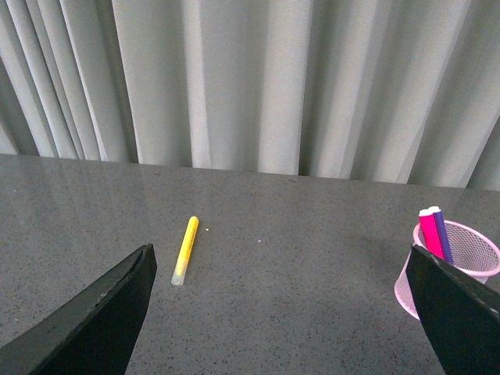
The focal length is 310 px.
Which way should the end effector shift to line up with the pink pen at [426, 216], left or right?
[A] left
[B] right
B
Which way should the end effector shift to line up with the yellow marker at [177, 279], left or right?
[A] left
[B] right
A
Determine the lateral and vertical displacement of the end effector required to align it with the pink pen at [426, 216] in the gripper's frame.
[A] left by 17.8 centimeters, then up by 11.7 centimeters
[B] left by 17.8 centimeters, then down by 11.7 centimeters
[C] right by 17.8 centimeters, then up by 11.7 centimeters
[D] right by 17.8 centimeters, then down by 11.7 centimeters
D
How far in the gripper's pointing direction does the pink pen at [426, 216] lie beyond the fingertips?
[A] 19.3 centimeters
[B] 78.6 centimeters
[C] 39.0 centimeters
A
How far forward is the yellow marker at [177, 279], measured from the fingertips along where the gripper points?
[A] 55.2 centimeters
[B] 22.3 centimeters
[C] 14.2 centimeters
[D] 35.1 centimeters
B
